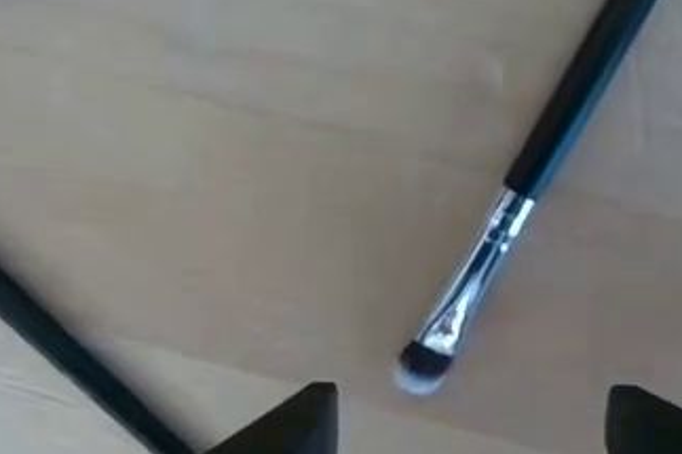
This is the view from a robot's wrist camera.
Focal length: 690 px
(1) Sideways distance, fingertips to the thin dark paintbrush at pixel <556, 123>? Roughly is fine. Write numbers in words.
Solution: right one centimetre
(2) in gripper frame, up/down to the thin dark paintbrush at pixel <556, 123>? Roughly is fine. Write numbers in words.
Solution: up four centimetres
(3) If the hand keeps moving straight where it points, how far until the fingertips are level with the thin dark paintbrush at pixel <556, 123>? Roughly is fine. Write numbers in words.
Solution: one centimetre
